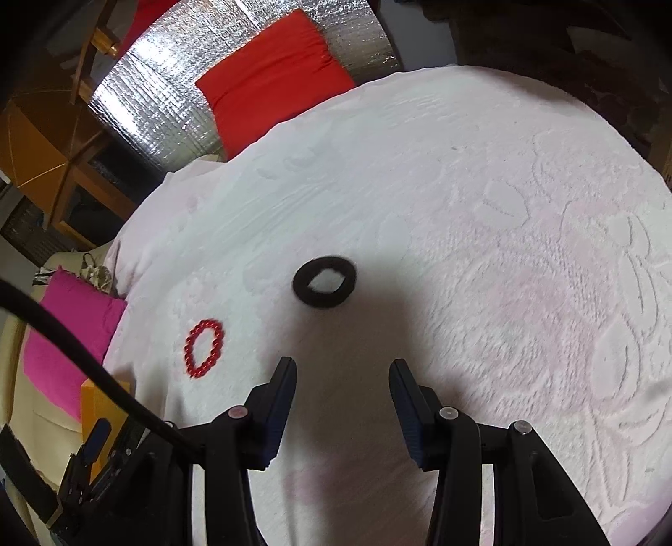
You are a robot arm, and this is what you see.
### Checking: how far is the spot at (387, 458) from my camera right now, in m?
The depth is 0.121 m.

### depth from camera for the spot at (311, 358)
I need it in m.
It's roughly 0.171 m from the lens.

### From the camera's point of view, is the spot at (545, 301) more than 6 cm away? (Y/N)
Y.

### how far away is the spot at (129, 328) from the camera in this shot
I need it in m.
Looks like 0.384 m.

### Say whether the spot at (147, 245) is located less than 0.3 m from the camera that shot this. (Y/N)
N.

